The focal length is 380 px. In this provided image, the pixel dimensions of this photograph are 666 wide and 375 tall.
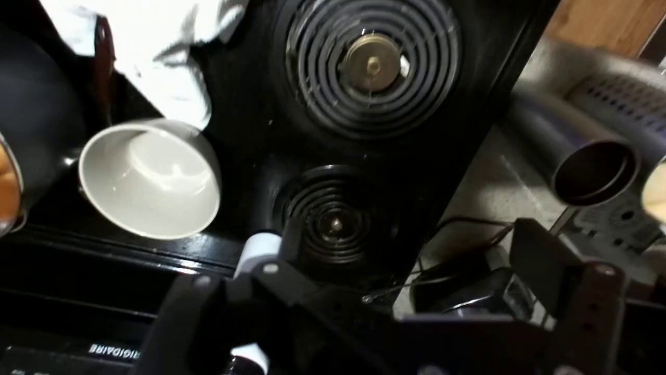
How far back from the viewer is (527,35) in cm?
42.7

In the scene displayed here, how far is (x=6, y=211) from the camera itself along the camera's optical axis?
1.240 ft

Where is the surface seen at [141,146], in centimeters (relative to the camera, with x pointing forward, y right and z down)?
(49.2, -25.0, -5.4)

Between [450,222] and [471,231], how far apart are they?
4.1cm

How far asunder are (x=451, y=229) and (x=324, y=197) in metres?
0.24

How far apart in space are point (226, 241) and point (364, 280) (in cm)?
23.6

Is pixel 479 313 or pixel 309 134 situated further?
pixel 479 313

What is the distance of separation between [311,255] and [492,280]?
0.29 m

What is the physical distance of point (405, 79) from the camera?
1.480ft

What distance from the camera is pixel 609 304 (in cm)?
9.2

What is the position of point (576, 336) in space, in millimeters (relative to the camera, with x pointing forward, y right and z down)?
(80, 51, 31)

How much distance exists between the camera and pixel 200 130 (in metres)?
0.49

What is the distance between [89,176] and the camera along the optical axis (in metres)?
0.44

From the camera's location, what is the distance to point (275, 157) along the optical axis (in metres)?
0.51

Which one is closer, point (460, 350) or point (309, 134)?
point (460, 350)

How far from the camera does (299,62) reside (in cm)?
44.2

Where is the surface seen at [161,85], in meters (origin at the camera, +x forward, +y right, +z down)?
(0.420, -0.192, -0.113)

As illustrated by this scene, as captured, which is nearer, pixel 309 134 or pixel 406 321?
pixel 406 321

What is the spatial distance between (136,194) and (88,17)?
0.707ft

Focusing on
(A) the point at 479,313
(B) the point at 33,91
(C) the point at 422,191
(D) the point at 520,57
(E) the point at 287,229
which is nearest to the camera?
(E) the point at 287,229

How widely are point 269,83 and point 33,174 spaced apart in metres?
0.26

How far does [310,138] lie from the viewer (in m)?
0.50

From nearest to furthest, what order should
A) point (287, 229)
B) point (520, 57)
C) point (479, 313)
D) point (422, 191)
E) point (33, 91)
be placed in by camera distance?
1. point (287, 229)
2. point (33, 91)
3. point (520, 57)
4. point (422, 191)
5. point (479, 313)
